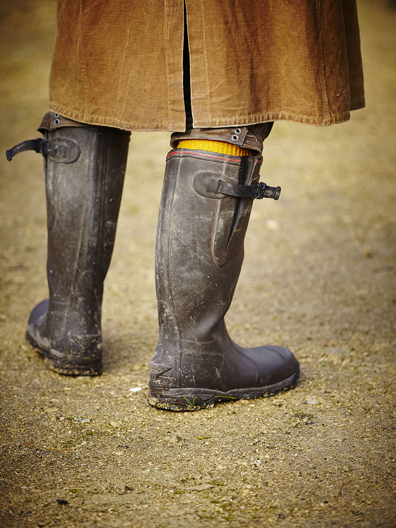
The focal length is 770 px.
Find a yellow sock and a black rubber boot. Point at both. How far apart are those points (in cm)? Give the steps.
Yellow sock: at (214, 147), depth ≈ 116.7 cm
Black rubber boot: at (208, 286), depth ≈ 121.6 cm
Offset across the image ≈ 21.4 cm
Depth offset = 121.6 − 116.7 = 4.9 cm
Straight-line distance = √(offset across the image² + depth offset²) = √(21.4² + 4.9²) = 22.0 cm
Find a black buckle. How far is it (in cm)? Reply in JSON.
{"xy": [25, 147], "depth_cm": 130.9}
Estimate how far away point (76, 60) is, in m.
1.206
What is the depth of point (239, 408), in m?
1.271
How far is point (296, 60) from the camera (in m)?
1.145
